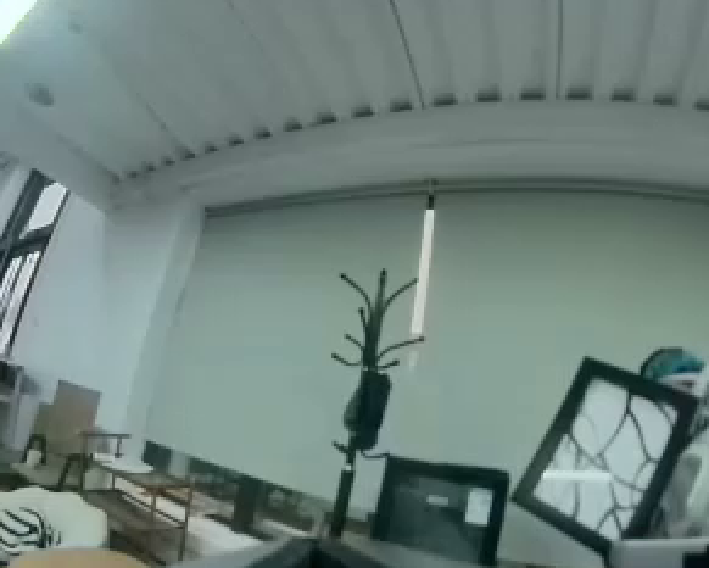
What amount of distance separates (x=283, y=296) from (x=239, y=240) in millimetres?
634

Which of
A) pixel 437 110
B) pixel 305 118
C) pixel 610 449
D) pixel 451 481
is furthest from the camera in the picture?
pixel 305 118

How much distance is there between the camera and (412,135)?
6.530 feet

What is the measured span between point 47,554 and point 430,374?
1735mm

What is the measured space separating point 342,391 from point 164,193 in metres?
2.188

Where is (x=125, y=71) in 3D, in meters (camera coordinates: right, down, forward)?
(-1.319, -1.354, 1.884)

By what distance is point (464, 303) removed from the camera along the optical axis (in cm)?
182.9

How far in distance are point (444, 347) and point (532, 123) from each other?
3.954 feet

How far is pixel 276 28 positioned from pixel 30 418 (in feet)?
10.946

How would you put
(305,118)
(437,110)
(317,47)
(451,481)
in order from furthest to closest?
(305,118), (437,110), (317,47), (451,481)

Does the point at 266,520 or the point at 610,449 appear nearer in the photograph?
the point at 610,449

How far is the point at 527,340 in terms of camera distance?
1.654 metres

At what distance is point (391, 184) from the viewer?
226.8 cm

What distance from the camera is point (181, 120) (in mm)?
2312

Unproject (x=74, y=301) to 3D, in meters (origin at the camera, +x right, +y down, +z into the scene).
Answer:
(-2.465, 0.067, 2.712)

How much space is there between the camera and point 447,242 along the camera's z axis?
2003 millimetres

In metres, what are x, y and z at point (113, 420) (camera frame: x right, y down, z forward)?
(-1.599, 0.873, 2.002)

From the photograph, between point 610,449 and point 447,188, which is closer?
point 610,449

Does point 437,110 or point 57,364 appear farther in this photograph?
point 57,364

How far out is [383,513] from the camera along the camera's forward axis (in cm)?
100.5

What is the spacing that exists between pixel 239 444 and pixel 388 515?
3.837ft

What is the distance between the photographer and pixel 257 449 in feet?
5.982

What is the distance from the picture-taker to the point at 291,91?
2.068 m
